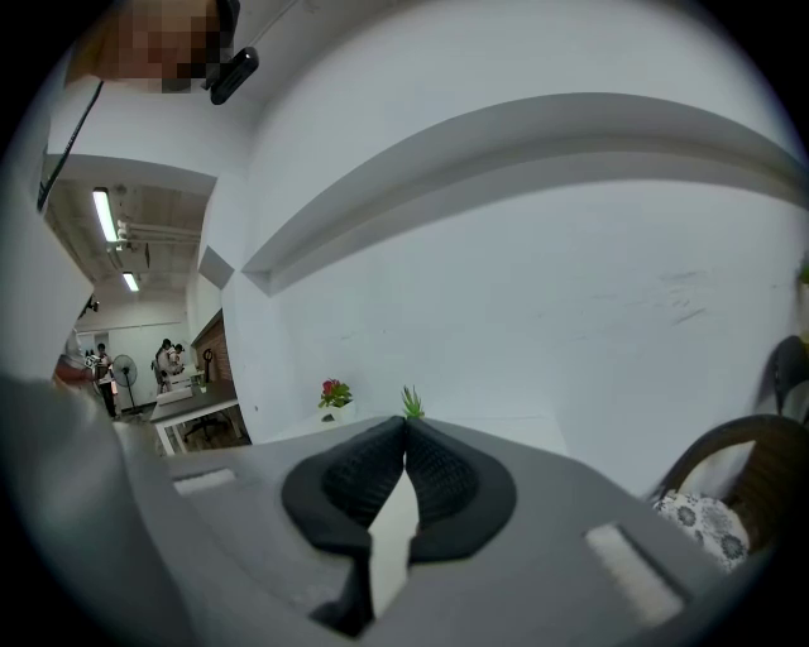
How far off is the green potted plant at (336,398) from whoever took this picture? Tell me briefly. The depth is 59.1 cm.
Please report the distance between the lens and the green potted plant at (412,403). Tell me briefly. Its depth is about 49.3 cm.
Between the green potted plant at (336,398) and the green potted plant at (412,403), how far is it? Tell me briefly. Roughly 26.9 cm.
